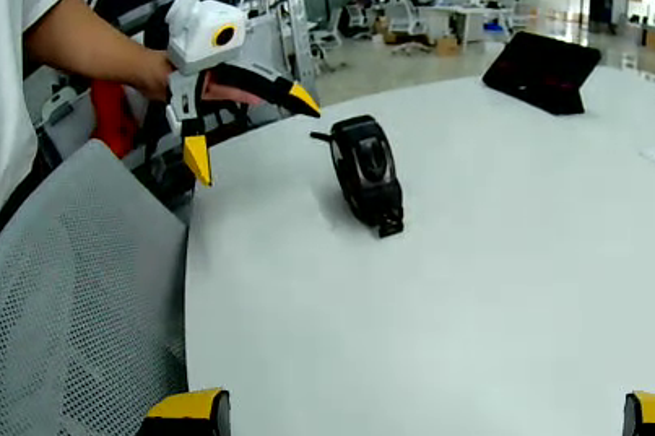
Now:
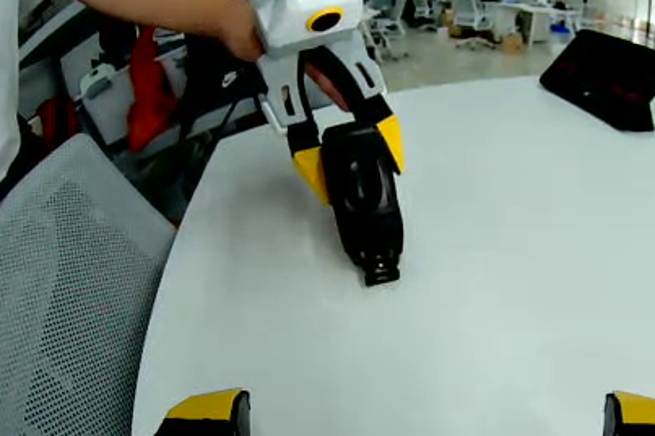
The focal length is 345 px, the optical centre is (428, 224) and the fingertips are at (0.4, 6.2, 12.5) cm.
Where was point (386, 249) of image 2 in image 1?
[391, 209]
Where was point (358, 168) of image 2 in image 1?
[371, 146]
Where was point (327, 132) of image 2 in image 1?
[336, 125]
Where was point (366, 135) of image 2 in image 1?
[370, 125]
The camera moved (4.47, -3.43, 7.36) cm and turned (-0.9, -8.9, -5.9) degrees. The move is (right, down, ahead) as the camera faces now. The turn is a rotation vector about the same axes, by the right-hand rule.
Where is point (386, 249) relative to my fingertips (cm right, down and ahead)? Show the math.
Match in image 1: (391, 209)
Lens distortion: small
With the camera's turn undone = (391, 209) rotated by (0.9, 8.9, 5.9) degrees = (447, 203)
Disparity in x = 447 - 386 = 61 px
Pixels from centre = 447 - 428 = 19 px
Depth = (focal length * move right - pixels from centre * move ahead) / disparity = (345 * 4.47 - 19 * 7.36) / 61 = (1542.15 - 139.84) / 61 = 1402.31 / 61 = 23.0 cm
Right of the camera = (x - centre x) * depth / focal length = (386 - 428) * 23.0 / 345 = -2.8 cm
Down from the camera = (y - centre y) * depth / focal length = (249 - 224) * 23.0 / 345 = 1.7 cm
From the fingertips = (right, down, depth) - fingertips = (-2.8, 1.7, 23.0) - (0.4, 6.2, 12.5) = (-3.2, -4.5, 10.5) cm
Would the fingertips close on that exact spot? no
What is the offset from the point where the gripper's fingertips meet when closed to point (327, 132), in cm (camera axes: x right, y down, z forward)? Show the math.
Match in image 1: (336, 125)
Lens distortion: small
With the camera's turn undone = (336, 125) rotated by (0.9, 8.9, 5.9) degrees = (402, 116)
Disparity in x = 402 - 327 = 75 px
Pixels from centre = 402 - 428 = -26 px
Depth = (focal length * move right - pixels from centre * move ahead) / disparity = (345 * 4.47 - (-26) * 7.36) / 75 = (1542.15 - (-191.36)) / 75 = 1733.51 / 75 = 23.1 cm
Right of the camera ~ -7.2 cm
Down from the camera ~ -6.5 cm
From the fingertips = (right, down, depth) - fingertips = (-7.2, -6.5, 23.1) - (0.4, 6.2, 12.5) = (-7.6, -12.7, 10.6) cm
Would the fingertips close on that exact spot? no
